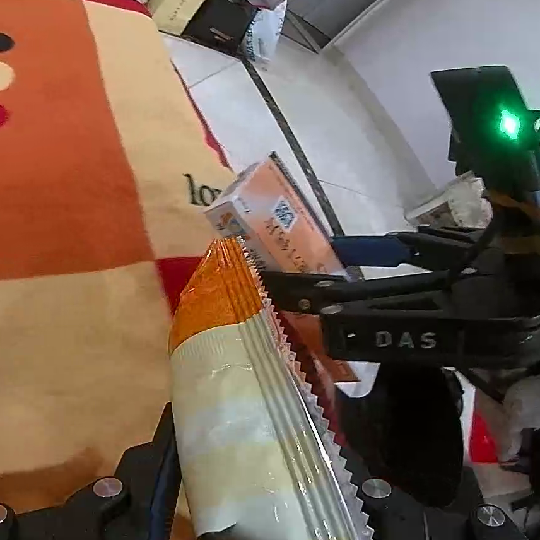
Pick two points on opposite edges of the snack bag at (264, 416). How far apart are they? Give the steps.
True span ≈ 3.6 cm
Endpoints: (179, 451), (314, 396)
Span in pixels = √((314 - 179)² + (451 - 396)²) = 146 px
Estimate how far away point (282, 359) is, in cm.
9.5
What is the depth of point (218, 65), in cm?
143.5
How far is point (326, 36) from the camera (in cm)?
296.8
